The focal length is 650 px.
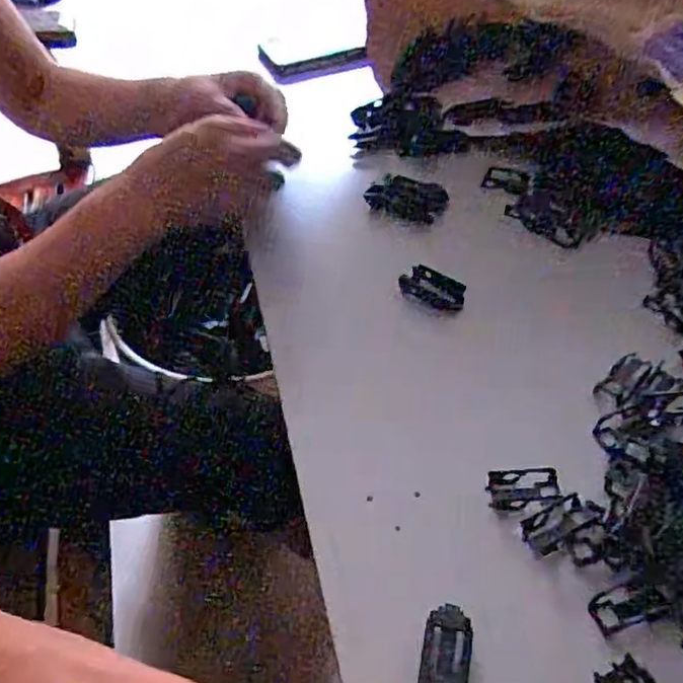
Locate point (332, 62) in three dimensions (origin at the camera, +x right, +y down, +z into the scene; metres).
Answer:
(-0.011, -0.320, 0.752)

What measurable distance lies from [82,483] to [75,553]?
0.243ft

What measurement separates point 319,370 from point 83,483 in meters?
0.255

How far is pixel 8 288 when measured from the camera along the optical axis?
46.6 cm

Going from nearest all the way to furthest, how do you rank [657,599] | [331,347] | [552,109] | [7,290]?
[657,599] → [7,290] → [552,109] → [331,347]

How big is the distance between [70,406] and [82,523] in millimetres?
124

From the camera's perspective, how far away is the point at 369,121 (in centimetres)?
64.9

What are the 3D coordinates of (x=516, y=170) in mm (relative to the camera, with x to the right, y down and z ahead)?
(153, -150, 578)

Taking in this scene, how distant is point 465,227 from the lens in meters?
0.553

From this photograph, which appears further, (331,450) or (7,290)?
(331,450)

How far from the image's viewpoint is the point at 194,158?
474 millimetres

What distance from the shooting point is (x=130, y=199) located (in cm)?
47.8

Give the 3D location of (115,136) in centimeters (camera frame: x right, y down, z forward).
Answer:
(-23.7, -21.4, 67.7)

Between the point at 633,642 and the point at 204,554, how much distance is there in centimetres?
42.4

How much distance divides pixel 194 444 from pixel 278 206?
231mm

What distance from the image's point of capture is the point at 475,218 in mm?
552

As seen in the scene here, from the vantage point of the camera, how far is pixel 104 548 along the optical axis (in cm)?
61.6

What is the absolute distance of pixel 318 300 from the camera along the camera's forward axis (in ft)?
2.070

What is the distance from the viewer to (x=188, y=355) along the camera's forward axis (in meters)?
0.562

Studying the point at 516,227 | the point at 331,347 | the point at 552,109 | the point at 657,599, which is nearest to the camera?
the point at 657,599

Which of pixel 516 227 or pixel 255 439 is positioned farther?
pixel 255 439

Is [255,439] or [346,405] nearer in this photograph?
[255,439]

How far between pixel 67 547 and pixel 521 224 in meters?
0.504
